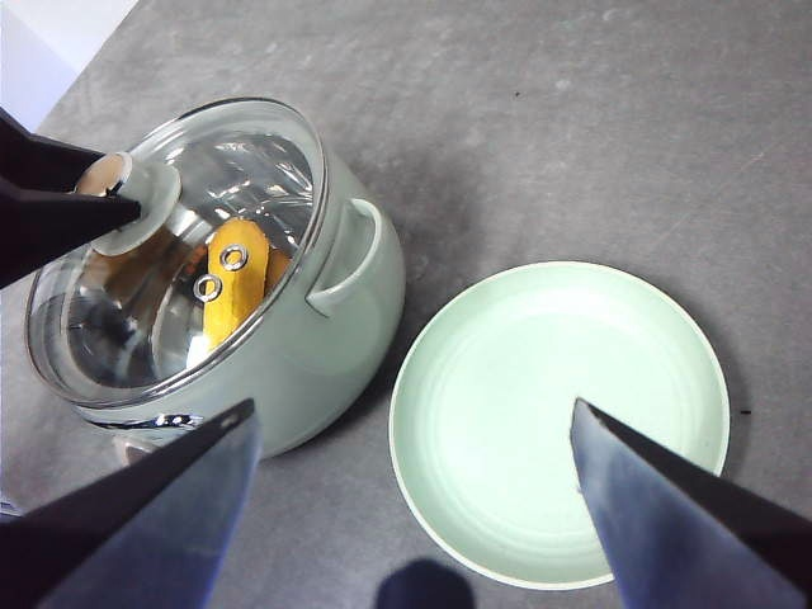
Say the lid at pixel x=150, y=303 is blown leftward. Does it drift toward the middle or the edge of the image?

the edge

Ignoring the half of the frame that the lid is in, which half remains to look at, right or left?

right

